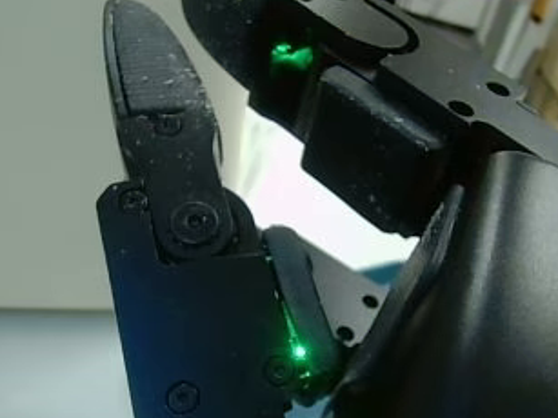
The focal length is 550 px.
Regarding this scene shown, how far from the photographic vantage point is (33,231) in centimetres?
21.9

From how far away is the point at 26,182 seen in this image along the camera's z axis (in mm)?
209

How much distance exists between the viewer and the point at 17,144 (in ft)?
0.658

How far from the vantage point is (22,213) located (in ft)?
0.704

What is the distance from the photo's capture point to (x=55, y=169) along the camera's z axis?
207mm

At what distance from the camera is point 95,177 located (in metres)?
0.210
